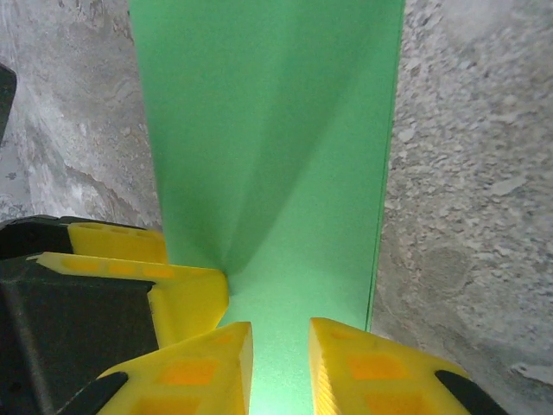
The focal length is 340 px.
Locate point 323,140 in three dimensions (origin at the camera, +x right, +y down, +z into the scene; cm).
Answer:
(1.3, -1.9, 9.3)

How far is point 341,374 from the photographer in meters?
0.063

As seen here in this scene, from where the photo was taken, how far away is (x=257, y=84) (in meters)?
0.102

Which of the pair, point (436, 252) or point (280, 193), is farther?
point (280, 193)

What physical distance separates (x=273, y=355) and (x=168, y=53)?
121 millimetres

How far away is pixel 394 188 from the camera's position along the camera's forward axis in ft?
0.271

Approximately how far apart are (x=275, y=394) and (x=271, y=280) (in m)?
0.051

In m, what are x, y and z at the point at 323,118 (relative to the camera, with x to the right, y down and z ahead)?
(0.012, -0.024, 0.091)

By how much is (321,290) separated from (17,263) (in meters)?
0.090

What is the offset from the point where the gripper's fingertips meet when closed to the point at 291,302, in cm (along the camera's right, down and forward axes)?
(0.4, -0.3, 2.4)

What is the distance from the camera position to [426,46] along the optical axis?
0.229ft

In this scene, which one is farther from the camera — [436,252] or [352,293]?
[352,293]

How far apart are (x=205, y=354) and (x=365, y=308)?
4.8 centimetres

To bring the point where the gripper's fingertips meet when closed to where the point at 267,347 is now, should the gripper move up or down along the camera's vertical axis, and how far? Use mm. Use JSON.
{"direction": "down", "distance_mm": 18}

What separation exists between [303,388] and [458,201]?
0.089m

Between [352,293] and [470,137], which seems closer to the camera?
[470,137]

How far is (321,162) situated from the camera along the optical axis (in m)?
0.095

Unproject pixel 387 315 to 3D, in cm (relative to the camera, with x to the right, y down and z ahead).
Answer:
(3.0, 2.9, 9.2)

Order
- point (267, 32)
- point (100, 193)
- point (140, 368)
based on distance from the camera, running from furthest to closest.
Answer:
1. point (100, 193)
2. point (267, 32)
3. point (140, 368)

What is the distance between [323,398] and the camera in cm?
7.0

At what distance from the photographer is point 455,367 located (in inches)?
2.55

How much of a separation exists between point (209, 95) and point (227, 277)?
68 millimetres

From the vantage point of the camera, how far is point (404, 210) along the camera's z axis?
3.22 inches

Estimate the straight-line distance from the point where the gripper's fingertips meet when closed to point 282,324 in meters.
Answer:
0.030

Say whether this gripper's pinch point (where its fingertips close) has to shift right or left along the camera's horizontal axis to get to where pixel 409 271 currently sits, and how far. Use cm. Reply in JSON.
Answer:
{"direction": "right", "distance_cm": 3.2}

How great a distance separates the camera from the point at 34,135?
1.271ft

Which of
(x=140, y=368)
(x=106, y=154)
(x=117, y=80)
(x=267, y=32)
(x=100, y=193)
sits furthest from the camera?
(x=100, y=193)
